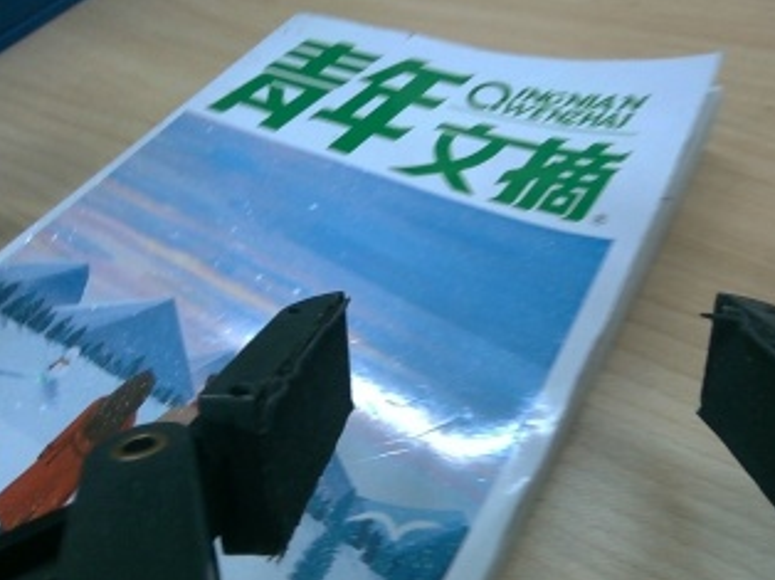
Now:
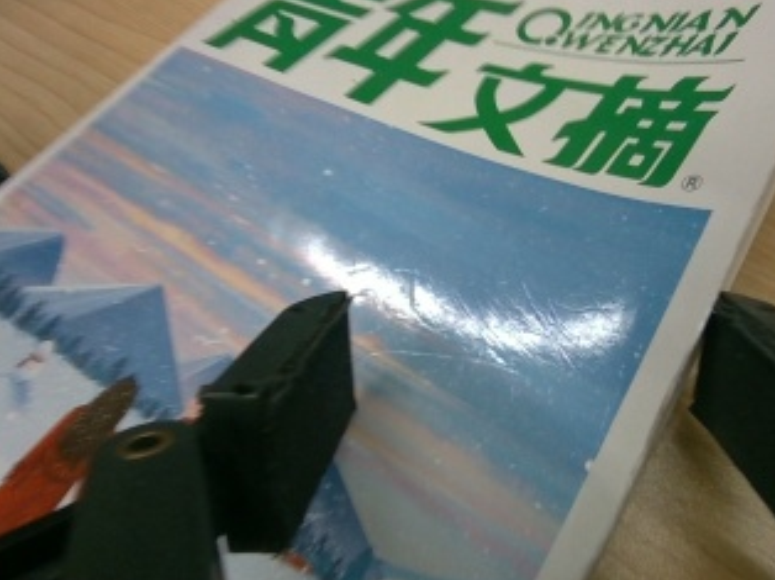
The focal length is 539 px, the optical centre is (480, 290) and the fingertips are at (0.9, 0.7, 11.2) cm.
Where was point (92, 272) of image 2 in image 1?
[113, 292]
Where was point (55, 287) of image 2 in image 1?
[82, 305]
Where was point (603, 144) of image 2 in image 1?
[535, 188]
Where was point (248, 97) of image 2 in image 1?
[245, 150]
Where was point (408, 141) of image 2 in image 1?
[380, 183]
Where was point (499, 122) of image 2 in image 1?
[453, 168]
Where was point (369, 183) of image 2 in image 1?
[348, 215]
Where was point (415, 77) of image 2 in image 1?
[386, 133]
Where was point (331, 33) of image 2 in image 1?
[316, 99]
